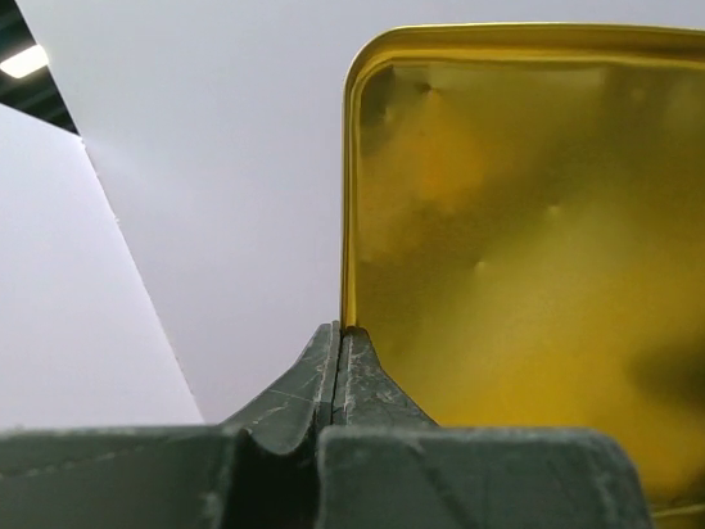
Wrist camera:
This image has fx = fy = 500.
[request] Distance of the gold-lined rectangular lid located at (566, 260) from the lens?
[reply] Roughly 15.5 cm.
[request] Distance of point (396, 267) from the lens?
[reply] Roughly 14.6 cm.
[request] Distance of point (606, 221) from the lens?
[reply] Roughly 15.3 cm.
